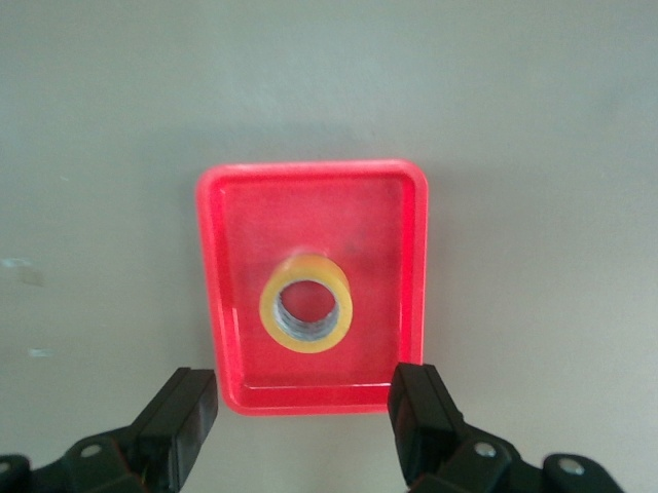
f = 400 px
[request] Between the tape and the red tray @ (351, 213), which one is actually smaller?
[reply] tape
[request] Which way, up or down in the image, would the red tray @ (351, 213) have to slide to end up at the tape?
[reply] down
